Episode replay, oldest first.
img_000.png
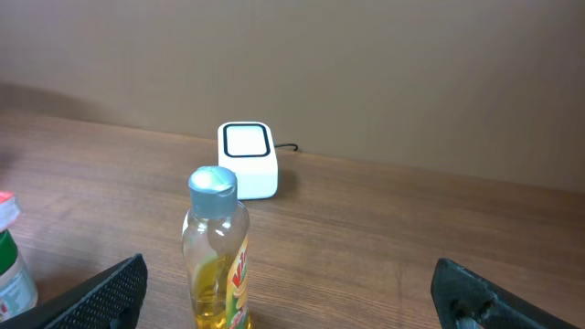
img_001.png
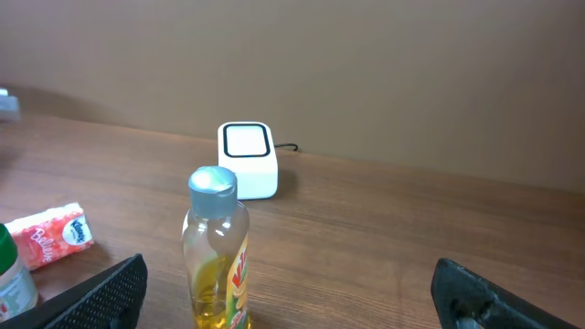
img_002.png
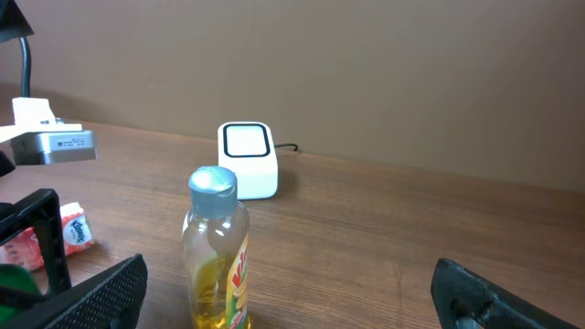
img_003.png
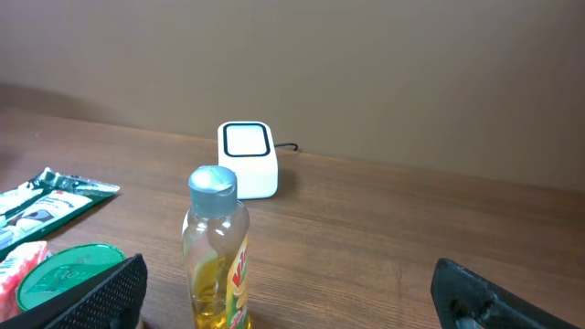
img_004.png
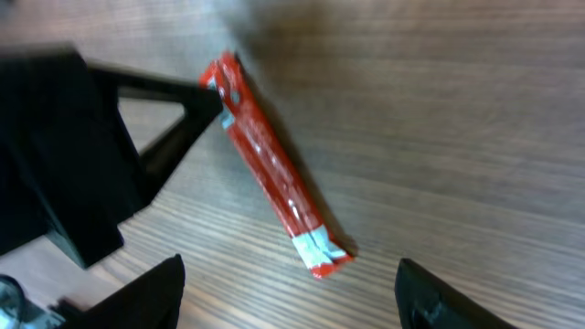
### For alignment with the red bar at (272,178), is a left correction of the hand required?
Yes.

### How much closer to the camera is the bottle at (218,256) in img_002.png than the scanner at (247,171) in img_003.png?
24.7 cm.

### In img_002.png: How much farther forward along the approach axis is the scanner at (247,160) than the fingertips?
34.2 cm.

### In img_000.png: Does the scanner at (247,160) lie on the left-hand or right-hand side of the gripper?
Left.

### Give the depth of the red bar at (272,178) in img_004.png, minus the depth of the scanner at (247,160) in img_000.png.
-26.5 cm.

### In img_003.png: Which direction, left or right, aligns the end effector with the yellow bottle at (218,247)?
Left.

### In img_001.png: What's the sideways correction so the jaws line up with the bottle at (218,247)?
Left 4.8 cm.

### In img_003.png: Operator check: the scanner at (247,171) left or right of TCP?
Left.

